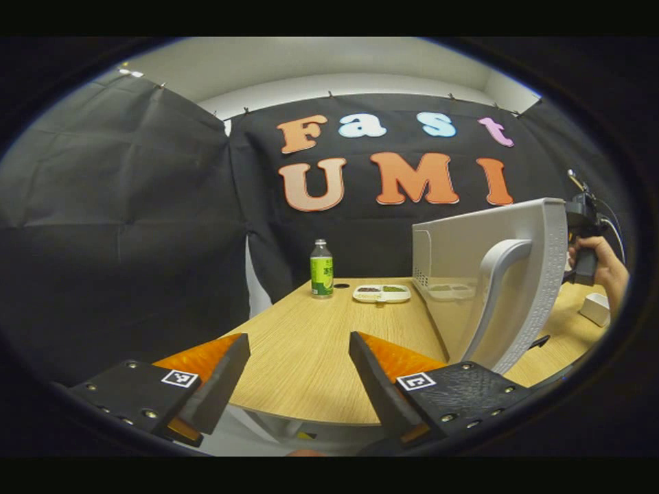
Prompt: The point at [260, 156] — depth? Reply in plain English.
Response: The estimated depth of the point at [260, 156] from the camera is 104.9 cm.

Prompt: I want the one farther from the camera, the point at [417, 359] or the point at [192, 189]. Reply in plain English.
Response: For the point at [417, 359] versus the point at [192, 189], the deeper object is the point at [192, 189].

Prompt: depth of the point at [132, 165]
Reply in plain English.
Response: The point at [132, 165] has a depth from the camera of 44.4 cm.

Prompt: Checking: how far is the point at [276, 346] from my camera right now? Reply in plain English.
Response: The point at [276, 346] sits 32.7 cm from the camera.

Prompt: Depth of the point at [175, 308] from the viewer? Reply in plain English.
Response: In camera coordinates, the point at [175, 308] has a depth of 59.4 cm.

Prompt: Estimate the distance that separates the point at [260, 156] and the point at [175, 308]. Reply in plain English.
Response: The actual distance between the point at [260, 156] and the point at [175, 308] is close to 94.3 cm.

